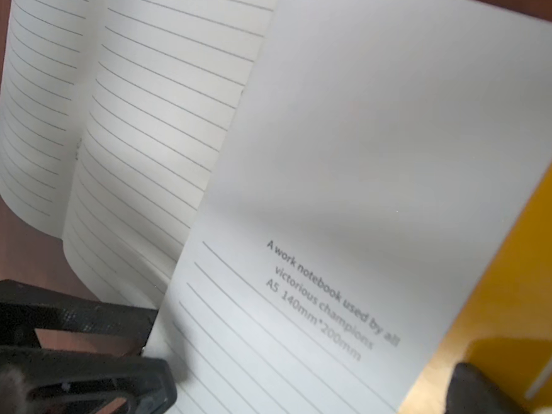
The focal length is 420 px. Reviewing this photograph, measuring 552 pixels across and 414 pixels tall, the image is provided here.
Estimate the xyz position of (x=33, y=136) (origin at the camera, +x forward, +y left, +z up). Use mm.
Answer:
(240, 147, 40)

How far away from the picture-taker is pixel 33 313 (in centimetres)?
16.9

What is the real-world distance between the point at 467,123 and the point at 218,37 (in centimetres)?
8.7

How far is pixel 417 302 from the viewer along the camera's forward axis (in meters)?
0.114

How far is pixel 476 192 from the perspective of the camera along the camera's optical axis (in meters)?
0.103

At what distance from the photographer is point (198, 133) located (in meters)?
0.156

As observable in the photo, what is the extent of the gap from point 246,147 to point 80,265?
0.417ft

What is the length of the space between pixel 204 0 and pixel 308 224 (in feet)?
0.279

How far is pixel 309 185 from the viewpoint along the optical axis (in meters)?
0.130

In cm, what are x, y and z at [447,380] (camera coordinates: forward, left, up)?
(11.2, -4.1, -3.8)

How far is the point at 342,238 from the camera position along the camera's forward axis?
0.411 ft

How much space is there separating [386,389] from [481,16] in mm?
90

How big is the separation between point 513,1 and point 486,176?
0.037 meters

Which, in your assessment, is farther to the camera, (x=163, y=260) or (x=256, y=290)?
(x=163, y=260)

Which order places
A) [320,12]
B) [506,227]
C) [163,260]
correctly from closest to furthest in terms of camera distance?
[506,227], [320,12], [163,260]

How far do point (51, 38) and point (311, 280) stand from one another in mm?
193

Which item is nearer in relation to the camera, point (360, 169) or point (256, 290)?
point (360, 169)

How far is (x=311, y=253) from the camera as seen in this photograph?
0.132 m

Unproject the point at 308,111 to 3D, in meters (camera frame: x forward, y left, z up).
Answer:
(0.127, -0.009, 0.028)

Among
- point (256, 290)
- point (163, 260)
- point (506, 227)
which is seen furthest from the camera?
point (163, 260)

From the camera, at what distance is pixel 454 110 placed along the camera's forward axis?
0.103m

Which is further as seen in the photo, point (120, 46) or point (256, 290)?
point (120, 46)

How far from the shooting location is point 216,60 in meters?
0.147
